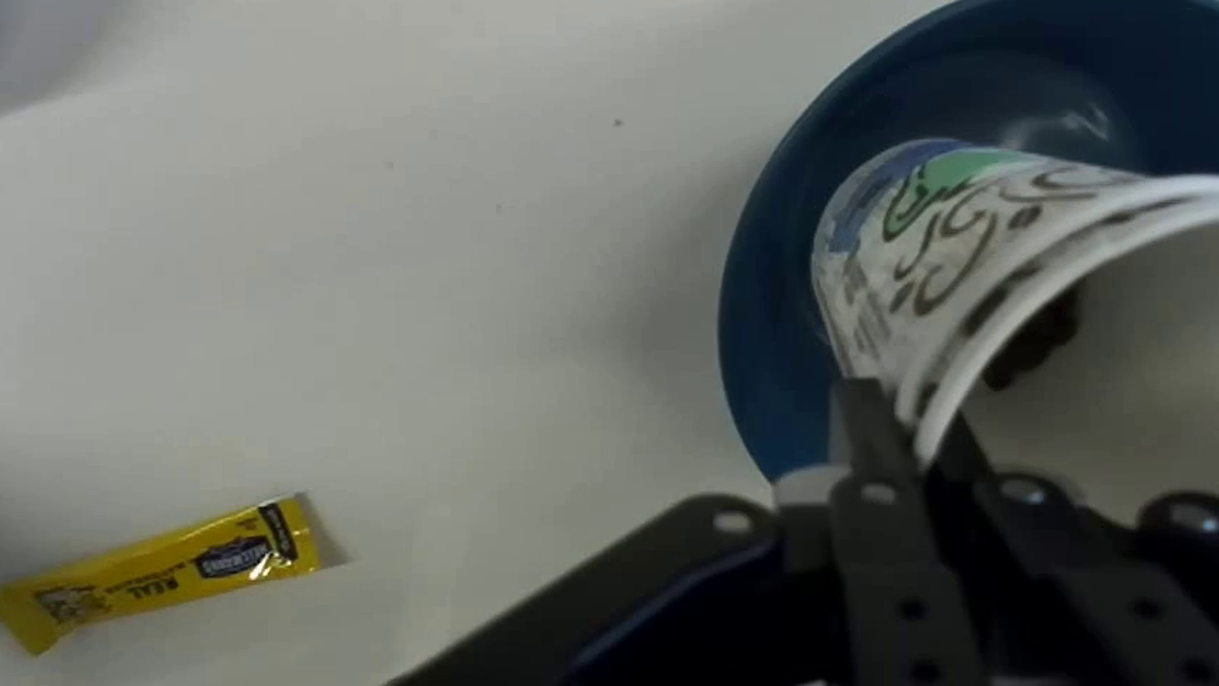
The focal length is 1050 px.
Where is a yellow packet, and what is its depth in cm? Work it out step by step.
Pixel: (248, 548)
Opposite edges: (3, 623), (314, 529)
Apparent size = √((314 − 3)² + (623 − 529)²) = 325 px
Real size ≈ 11.0 cm
Distance from the camera = focal length × real size / apparent size = 1050 × 11.0 / 325 = 35.5 cm
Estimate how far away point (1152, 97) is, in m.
0.312
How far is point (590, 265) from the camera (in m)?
0.333
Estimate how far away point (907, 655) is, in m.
0.092
